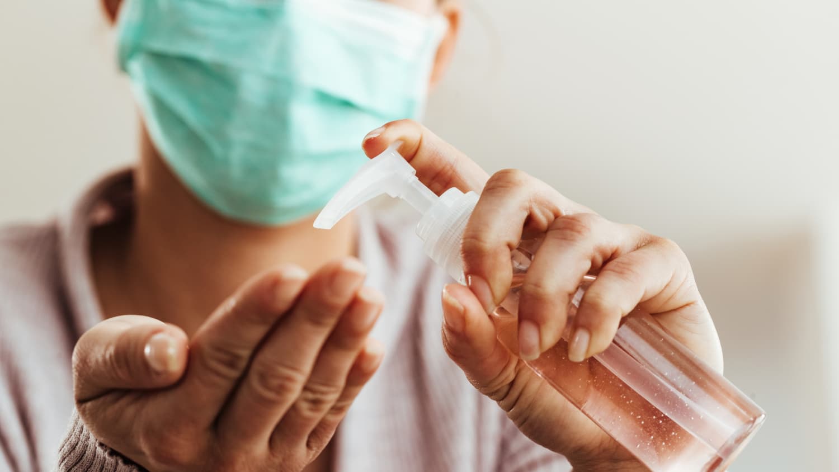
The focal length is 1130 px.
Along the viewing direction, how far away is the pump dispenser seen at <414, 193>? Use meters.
I'd say 0.403m.
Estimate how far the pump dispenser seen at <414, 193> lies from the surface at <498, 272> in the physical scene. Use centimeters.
Close to 4.4cm.
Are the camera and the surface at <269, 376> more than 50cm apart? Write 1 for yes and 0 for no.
0
